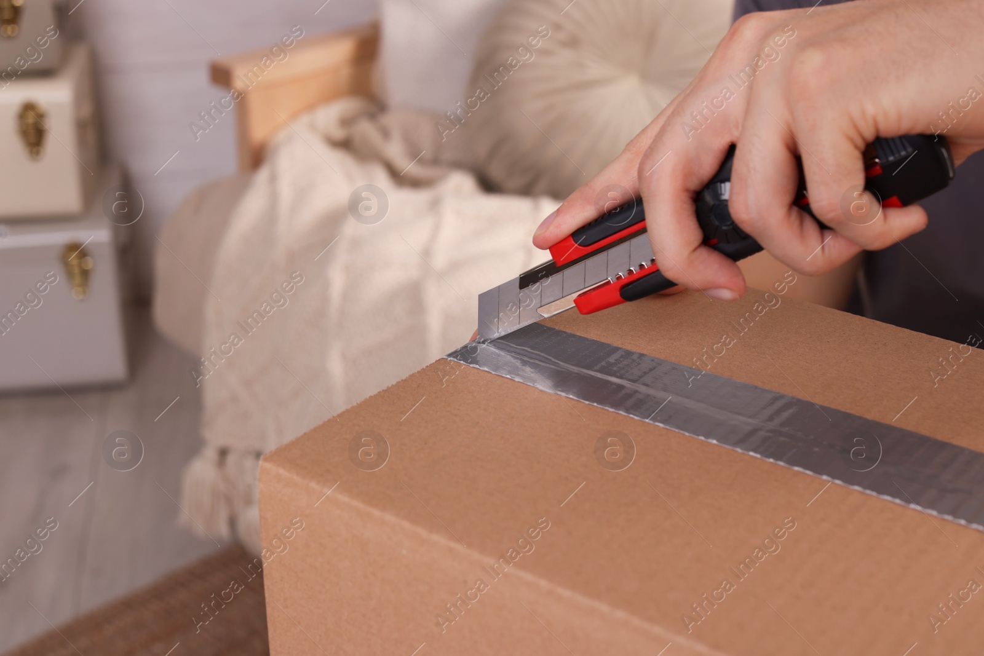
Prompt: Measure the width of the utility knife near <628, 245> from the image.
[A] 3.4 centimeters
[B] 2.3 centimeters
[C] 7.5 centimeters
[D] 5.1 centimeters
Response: [A]

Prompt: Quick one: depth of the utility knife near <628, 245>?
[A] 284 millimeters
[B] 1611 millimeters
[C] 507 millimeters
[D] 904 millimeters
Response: [C]

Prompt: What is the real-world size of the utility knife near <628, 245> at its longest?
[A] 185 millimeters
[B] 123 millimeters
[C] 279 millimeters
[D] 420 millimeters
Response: [A]

